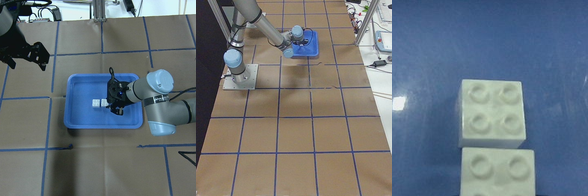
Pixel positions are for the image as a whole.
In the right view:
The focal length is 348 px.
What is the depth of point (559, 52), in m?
0.219
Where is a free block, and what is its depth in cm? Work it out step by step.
Position in the image: (491, 111)
Edge pixels: (459, 113), (523, 113)
Span in pixels = 523 - 459 = 64 px
Real span ~ 3.3 cm
Depth = focal length * real span / span in pixels = 348 * 3.3 / 64 = 17.9 cm
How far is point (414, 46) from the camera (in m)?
0.207
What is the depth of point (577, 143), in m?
0.196
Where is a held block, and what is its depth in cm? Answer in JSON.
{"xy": [497, 188], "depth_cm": 14.6}
